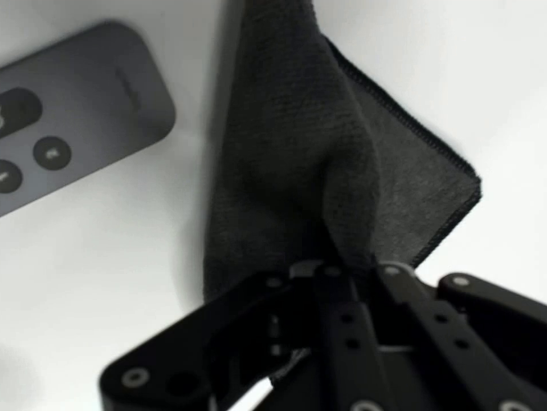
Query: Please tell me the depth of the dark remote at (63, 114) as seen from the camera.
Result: About 6.2 inches.
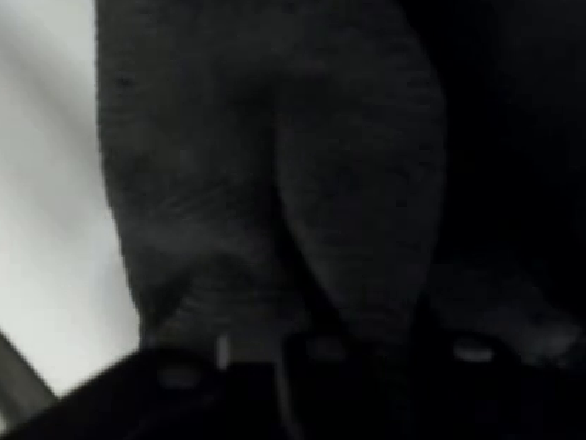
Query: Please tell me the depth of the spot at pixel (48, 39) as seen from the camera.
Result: About 7.4 inches.
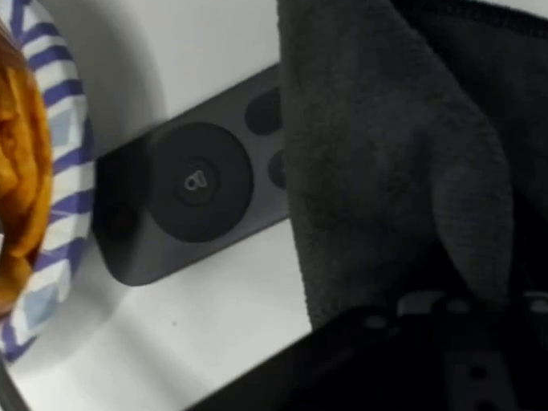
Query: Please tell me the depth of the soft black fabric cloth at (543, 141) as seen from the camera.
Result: About 6.6 inches.
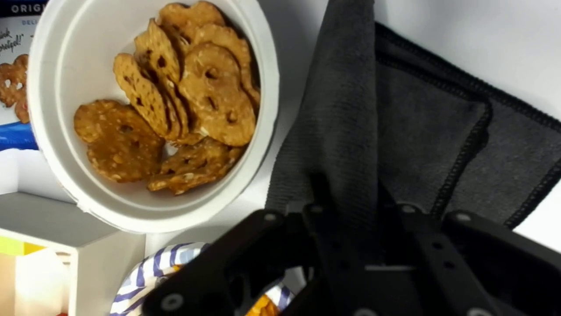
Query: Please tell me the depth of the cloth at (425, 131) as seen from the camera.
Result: About 7.4 inches.
